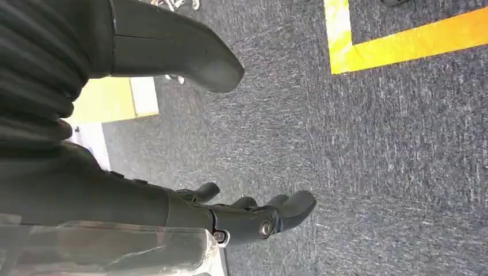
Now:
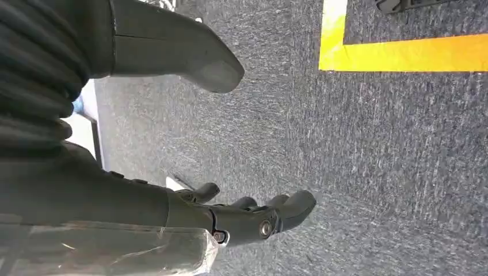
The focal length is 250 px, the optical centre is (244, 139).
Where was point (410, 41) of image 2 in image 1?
[422, 26]
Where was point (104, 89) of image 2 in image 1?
[114, 139]
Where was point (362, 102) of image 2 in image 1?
[385, 96]
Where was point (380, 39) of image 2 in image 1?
[391, 32]
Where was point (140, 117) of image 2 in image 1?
[153, 158]
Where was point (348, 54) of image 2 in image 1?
[359, 53]
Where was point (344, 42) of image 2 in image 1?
[354, 43]
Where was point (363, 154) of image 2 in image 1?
[397, 150]
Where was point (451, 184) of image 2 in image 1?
out of view
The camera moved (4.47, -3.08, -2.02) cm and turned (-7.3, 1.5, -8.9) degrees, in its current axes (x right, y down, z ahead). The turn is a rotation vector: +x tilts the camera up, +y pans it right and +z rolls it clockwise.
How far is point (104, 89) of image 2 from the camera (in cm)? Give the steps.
In image 1: (114, 139)
Lens distortion: small
Without the rotation = (114, 139) rotated by (7.3, -1.5, 8.9) degrees = (108, 86)
Shift in x = 108 − 104 = 4 px, too small to triangulate
Estimated depth ≈ 199.2 cm
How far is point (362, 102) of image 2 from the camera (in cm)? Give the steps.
In image 1: (385, 96)
Lens distortion: small
Without the rotation = (385, 96) rotated by (7.3, -1.5, 8.9) degrees = (387, 86)
Shift in x = 387 − 362 = 25 px
Pixels from centre = 387 − 244 = 143 px
Depth = (focal length × move right − pixels from centre × move ahead) ÷ shift = (250 × 4.47 − 143 × (-2.02)) ÷ 25 = (1117.5 − (-288.86)) ÷ 25 = 1406.36 ÷ 25 = 56.3 cm
